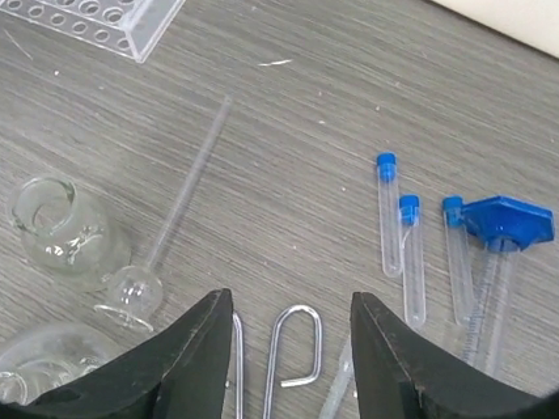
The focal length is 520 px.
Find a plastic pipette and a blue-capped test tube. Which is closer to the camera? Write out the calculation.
Plastic pipette: pixel (338, 392), depth ≈ 29.4 cm
Blue-capped test tube: pixel (388, 164), depth ≈ 34.0 cm
Depths: 29.4 < 34.0
Closer to the camera: plastic pipette
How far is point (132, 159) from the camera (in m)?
0.35
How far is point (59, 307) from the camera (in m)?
0.31
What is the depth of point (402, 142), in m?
0.36
